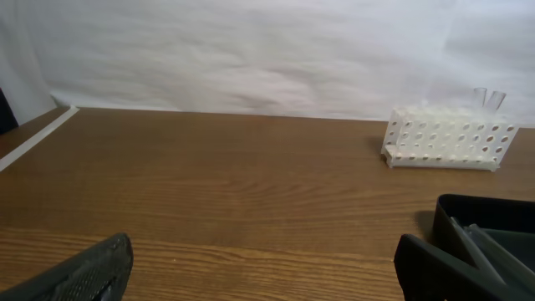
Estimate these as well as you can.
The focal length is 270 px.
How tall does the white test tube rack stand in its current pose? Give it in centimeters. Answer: 9
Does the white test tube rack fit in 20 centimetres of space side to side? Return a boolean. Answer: True
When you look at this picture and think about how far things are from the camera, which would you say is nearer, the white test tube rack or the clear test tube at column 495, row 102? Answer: white test tube rack
